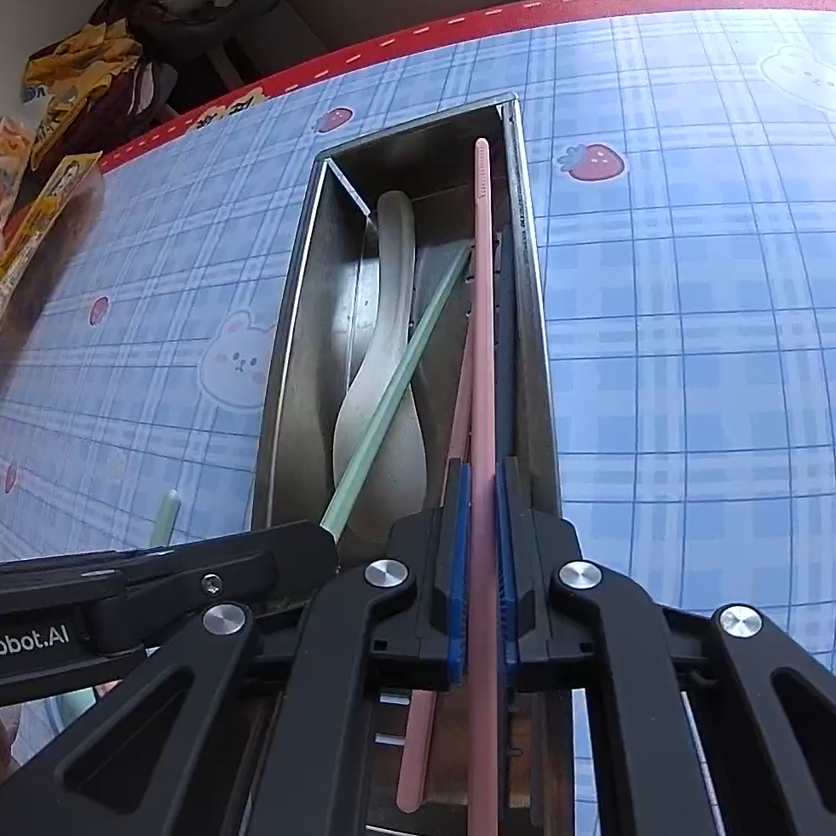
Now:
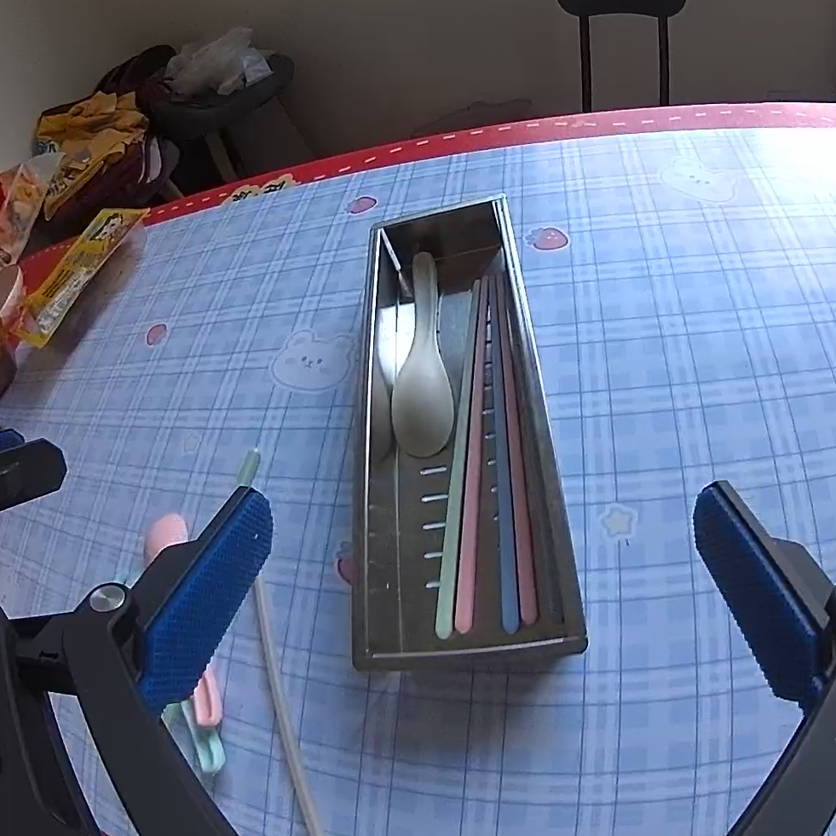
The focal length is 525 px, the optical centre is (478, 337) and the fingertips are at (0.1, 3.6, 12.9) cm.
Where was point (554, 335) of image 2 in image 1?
[596, 337]
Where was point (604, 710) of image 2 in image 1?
out of view
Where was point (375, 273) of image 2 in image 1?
[308, 233]
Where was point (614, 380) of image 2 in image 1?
[694, 433]
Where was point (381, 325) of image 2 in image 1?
[328, 310]
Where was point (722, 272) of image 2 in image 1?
out of view
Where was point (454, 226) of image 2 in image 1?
[443, 146]
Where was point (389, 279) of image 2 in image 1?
[343, 234]
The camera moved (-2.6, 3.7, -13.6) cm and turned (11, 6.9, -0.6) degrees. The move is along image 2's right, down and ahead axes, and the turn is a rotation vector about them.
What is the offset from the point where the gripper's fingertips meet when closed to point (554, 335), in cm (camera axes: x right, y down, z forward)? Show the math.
Same point in image 1: (596, 337)
Lens distortion: small
Without the rotation = (596, 337) rotated by (-11, -6.9, 0.6) degrees = (532, 439)
Parallax in y = 439 - 335 = 104 px
Pixels from centre = 439 - 337 = 102 px
Depth = (focal length × move down - pixels from centre × move ahead) / parallax = (525 × 3.7 - 102 × (-13.6)) / 104 = (1942.5 - (-1387.2)) / 104 = 3329.7 / 104 = 32.0 cm
Right of the camera = (x - centre x) × depth / focal length = (554 - 478) × 32.0 / 525 = 4.6 cm
Down from the camera = (y - centre y) × depth / focal length = (335 - 337) × 32.0 / 525 = -0.1 cm
Offset = (right, down, depth) - fingertips = (4.6, -0.1, 32.0) - (0.1, 3.6, 12.9) = (4.5, -3.7, 19.1) cm
Between the fingers? no
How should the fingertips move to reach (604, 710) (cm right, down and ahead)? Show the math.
Same point in image 1: out of view, so can't triangulate
Depth ≈ 18.5 cm
Right of the camera ≈ 5.6 cm
Down from the camera ≈ 16.6 cm
Offset = (right, down, depth) - fingertips = (5.6, 16.6, 18.5) - (0.1, 3.6, 12.9) = (5.5, 13.0, 5.6) cm
Between the fingers? no
